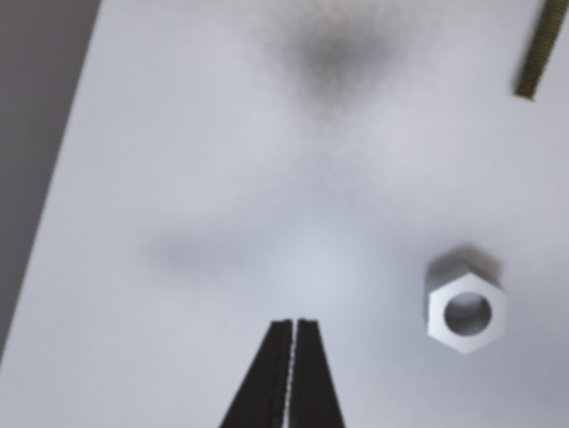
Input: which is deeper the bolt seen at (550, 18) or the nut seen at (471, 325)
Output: The nut is more distant.
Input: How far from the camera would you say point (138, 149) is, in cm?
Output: About 24.3 centimetres.
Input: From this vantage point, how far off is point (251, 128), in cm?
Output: That's 23.6 centimetres.
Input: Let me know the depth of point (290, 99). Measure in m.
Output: Around 0.231 metres.
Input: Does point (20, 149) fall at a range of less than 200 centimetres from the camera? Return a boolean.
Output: True
